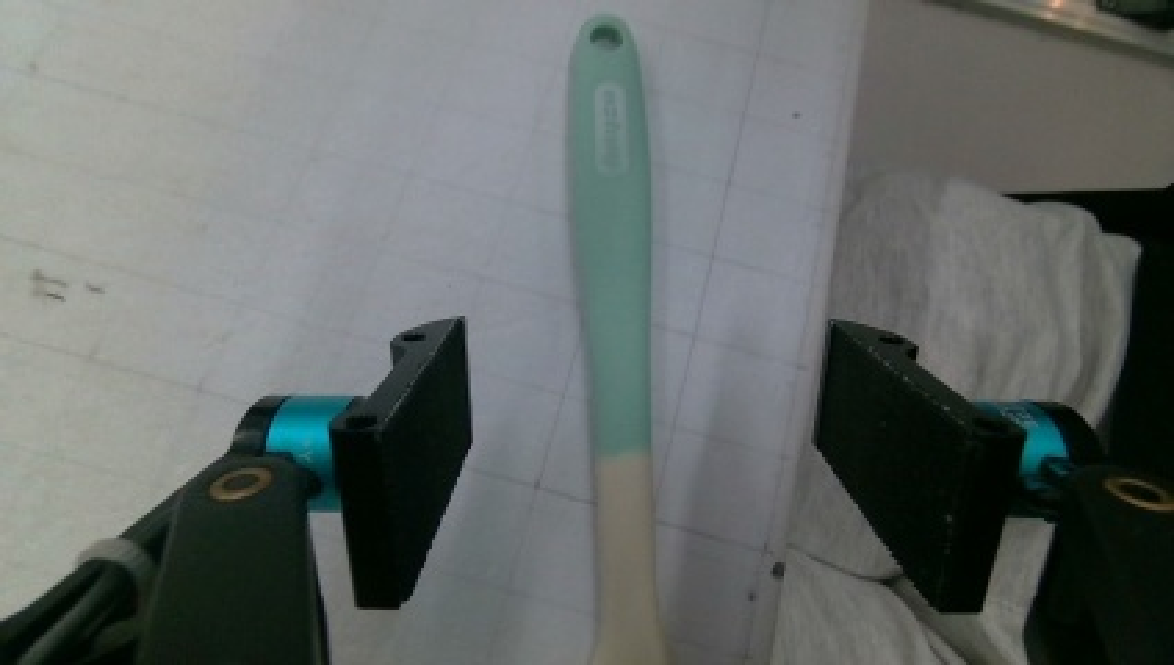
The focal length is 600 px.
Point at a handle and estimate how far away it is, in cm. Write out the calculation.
Position in the image: (613, 278)
Edge pixels: (581, 341), (648, 338)
Span in pixels = sqrt((648 - 581)^2 + (341 - 338)^2) = 67 px
Physical span: about 1.4 cm
Depth = focal length * physical span / span in pixels = 600 * 1.4 / 67 = 12.5 cm
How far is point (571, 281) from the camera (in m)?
0.133
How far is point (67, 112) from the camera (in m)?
0.139
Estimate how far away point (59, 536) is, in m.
0.114
